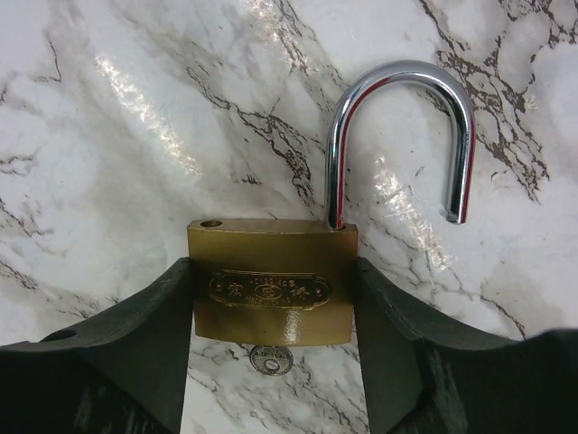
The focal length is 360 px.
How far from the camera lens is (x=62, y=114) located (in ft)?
0.460

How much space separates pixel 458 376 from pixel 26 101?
0.172 m

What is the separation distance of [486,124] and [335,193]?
0.063 meters

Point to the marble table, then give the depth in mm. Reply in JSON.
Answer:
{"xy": [108, 136], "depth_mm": 142}

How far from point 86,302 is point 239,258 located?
85 millimetres

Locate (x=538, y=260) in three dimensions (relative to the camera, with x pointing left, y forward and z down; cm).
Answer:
(-10.4, 14.8, 1.8)

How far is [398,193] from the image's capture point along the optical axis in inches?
5.62

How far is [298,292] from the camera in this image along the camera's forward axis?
5.51 inches

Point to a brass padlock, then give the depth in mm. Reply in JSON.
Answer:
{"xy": [273, 282], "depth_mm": 139}

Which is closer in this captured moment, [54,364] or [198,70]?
[54,364]

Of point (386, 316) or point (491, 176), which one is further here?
point (491, 176)

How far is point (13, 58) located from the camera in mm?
135

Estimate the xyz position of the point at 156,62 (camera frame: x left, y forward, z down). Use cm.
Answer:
(5.1, 13.3, -5.9)

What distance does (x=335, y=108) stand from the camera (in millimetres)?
134

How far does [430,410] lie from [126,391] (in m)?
0.063

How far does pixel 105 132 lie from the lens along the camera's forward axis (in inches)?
5.57

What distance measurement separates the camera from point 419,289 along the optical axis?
0.155 metres

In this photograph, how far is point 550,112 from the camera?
0.429ft

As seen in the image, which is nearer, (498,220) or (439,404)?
(439,404)
